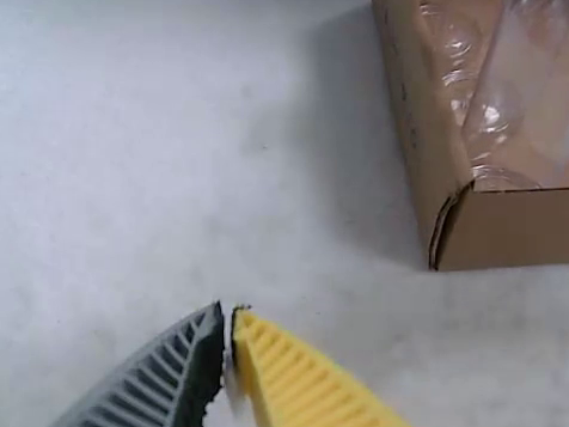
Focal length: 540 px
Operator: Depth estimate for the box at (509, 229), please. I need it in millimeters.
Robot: Roughly 182 mm.
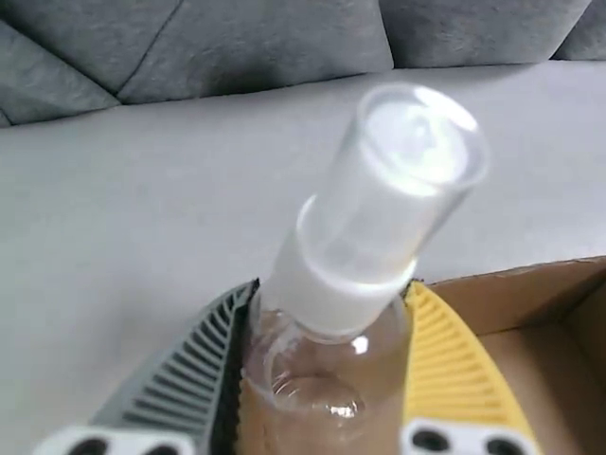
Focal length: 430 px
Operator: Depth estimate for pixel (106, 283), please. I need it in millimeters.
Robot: Roughly 215 mm.
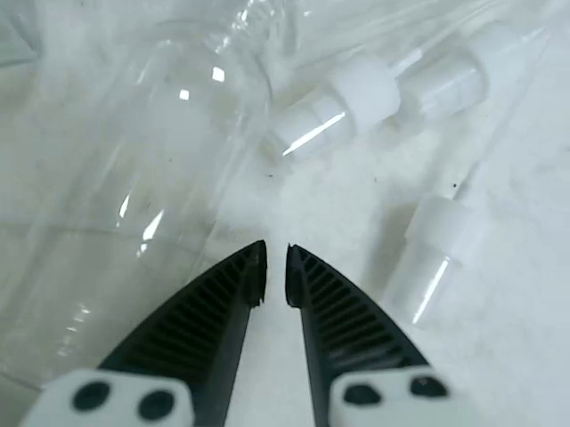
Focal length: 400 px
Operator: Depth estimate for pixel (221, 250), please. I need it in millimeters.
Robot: Roughly 139 mm.
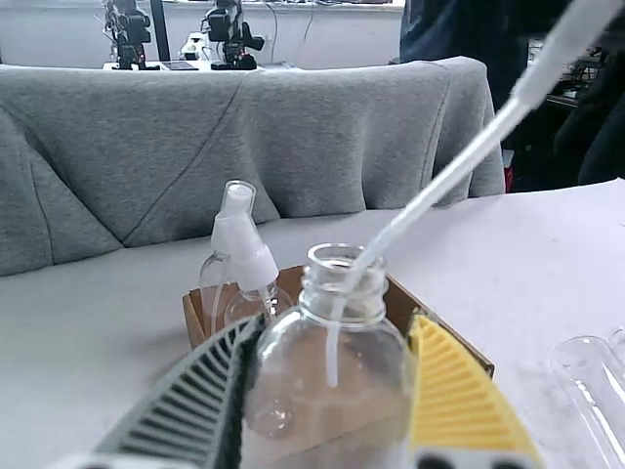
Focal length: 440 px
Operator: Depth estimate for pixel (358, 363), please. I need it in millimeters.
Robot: Roughly 102 mm.
